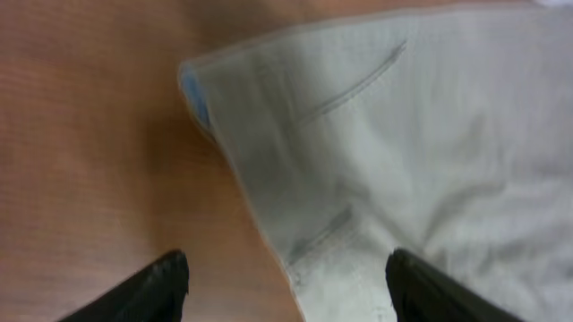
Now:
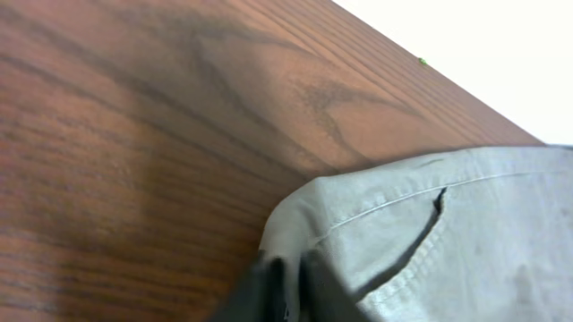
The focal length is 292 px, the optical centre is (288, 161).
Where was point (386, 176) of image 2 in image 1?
[350, 30]
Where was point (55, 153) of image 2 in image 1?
[85, 19]
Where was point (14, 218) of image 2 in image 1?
[73, 61]
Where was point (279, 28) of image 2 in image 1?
out of view
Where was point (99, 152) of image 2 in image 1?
[113, 17]
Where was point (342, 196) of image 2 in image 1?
[307, 46]
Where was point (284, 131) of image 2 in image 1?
out of view
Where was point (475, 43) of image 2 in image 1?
out of view
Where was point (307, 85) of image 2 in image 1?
out of view
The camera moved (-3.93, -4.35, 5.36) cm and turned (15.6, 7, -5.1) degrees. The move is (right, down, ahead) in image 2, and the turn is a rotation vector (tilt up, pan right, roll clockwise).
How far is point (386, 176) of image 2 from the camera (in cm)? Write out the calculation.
Same point in image 1: (350, 30)
Lens distortion: small
With the camera's turn undone = (350, 30) rotated by (-15.6, -7, 5.1) degrees = (317, 122)
Disparity in x = 317 - 386 = -69 px
Pixels from centre = 317 - 288 = 29 px
Depth = (focal length × move right - pixels from centre × move ahead) / disparity = (292 × (-3.93) - 29 × 5.36) / (-69) = (-1147.56 - 155.44) / (-69) = -1303 / (-69) = 18.9 cm
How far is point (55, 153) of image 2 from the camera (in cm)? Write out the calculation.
Same point in image 1: (85, 19)
Lens distortion: small
With the camera's turn undone = (85, 19) rotated by (-15.6, -7, 5.1) degrees = (62, 81)
Disparity in y = 81 - 153 = -72 px
Pixels from centre = 81 - 161 = -80 px
Depth = (focal length × move down - pixels from centre × move ahead) / disparity = (292 × (-4.35) - (-80) × 5.36) / (-72) = (-1270.2 - (-428.8)) / (-72) = -841.4 / (-72) = 11.7 cm
